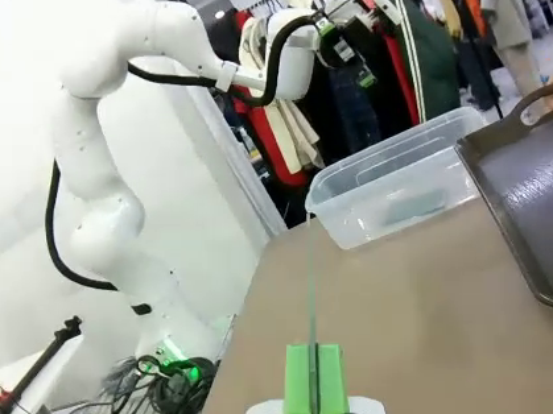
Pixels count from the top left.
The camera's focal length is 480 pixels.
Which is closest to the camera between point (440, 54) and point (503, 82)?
point (440, 54)
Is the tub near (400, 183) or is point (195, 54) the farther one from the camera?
point (195, 54)
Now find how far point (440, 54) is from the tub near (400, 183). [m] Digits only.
1.20
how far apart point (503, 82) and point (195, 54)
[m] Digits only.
3.19
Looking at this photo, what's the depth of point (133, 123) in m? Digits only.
1.94
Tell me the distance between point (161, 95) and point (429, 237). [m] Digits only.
1.50
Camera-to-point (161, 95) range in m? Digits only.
1.91
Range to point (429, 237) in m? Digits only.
0.69
